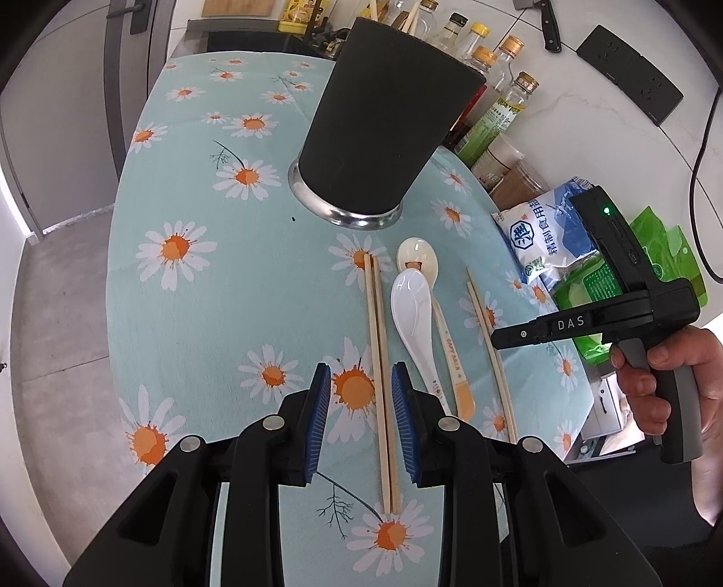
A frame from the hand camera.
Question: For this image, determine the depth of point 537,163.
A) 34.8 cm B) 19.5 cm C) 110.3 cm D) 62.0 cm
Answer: A)

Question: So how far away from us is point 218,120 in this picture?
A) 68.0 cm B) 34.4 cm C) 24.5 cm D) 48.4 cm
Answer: C)

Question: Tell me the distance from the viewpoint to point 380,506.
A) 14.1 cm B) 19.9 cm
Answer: A)

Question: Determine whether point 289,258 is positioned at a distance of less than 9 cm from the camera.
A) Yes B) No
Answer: B)

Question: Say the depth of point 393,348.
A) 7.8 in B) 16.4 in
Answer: A)

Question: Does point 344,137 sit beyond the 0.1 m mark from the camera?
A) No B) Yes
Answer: B)

